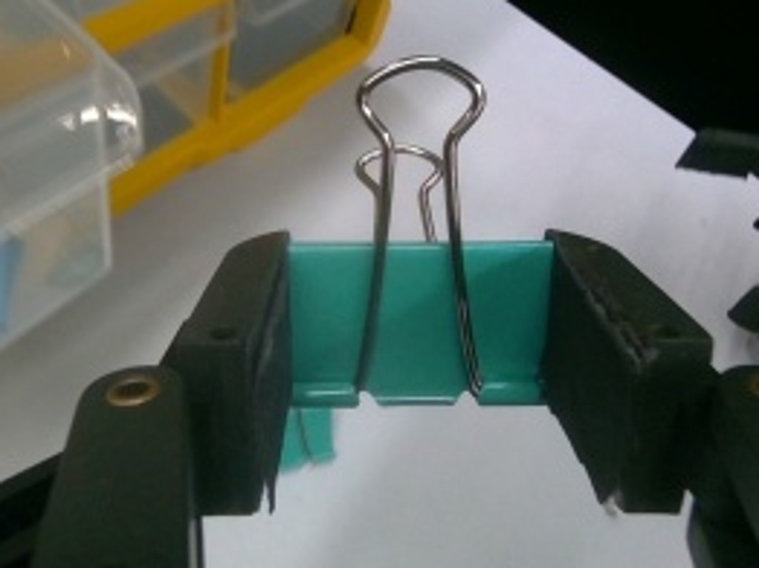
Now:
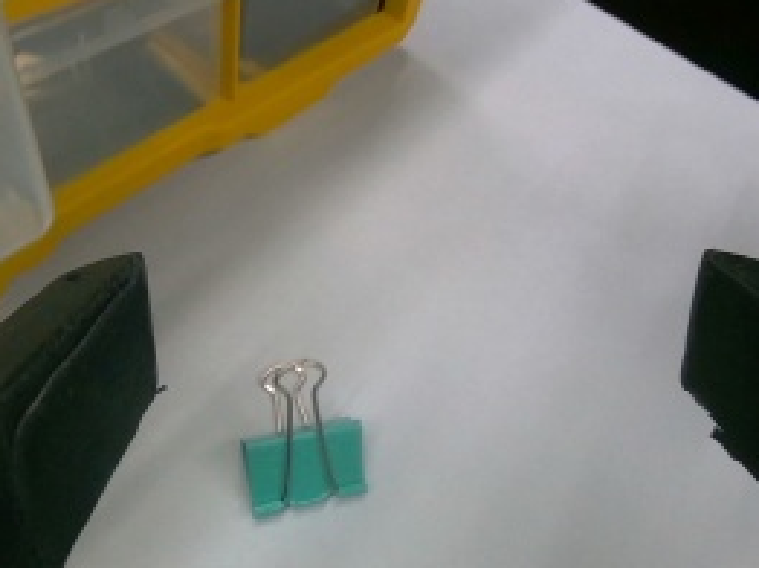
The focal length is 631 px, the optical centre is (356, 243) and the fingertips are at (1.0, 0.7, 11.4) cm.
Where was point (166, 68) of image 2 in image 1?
[165, 97]
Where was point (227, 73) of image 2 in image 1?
[215, 98]
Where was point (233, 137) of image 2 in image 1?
[218, 153]
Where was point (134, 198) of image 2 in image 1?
[132, 208]
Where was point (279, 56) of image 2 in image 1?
[260, 77]
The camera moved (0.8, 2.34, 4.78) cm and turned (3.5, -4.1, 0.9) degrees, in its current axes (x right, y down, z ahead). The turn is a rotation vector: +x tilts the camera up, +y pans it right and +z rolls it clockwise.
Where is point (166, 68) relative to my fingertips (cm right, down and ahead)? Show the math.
In image 1: (165, 97)
Lens distortion: small
Without the rotation = (165, 97) rotated by (-3.5, 4.1, -0.9) degrees = (213, 142)
Parallax in y = 142 - 68 = 74 px
Pixels from centre = 142 - 243 = -101 px
Depth = (focal length * move down - pixels from centre * move ahead) / parallax = (631 * 2.34 - (-101) * 4.78) / 74 = (1476.54 - (-482.78)) / 74 = 1959.32 / 74 = 26.5 cm
Right of the camera = (x - centre x) * depth / focal length = (166 - 356) * 26.5 / 631 = -8.0 cm
Down from the camera = (y - centre y) * depth / focal length = (68 - 243) * 26.5 / 631 = -7.3 cm
Offset = (right, down, depth) - fingertips = (-8.0, -7.3, 26.5) - (1.0, 0.7, 11.4) = (-9.0, -8.0, 15.1) cm
Between the fingers? no
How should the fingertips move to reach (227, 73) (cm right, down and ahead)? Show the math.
In image 1: (215, 98)
Lens distortion: small
Without the rotation = (215, 98) rotated by (-3.5, 4.1, -0.9) degrees = (261, 142)
Parallax in y = 142 - 73 = 69 px
Pixels from centre = 142 - 243 = -101 px
Depth = (focal length * move down - pixels from centre * move ahead) / parallax = (631 * 2.34 - (-101) * 4.78) / 69 = (1476.54 - (-482.78)) / 69 = 1959.32 / 69 = 28.4 cm
Right of the camera = (x - centre x) * depth / focal length = (227 - 356) * 28.4 / 631 = -5.8 cm
Down from the camera = (y - centre y) * depth / focal length = (73 - 243) * 28.4 / 631 = -7.7 cm
Offset = (right, down, depth) - fingertips = (-5.8, -7.7, 28.4) - (1.0, 0.7, 11.4) = (-6.8, -8.4, 17.0) cm
Between the fingers? no
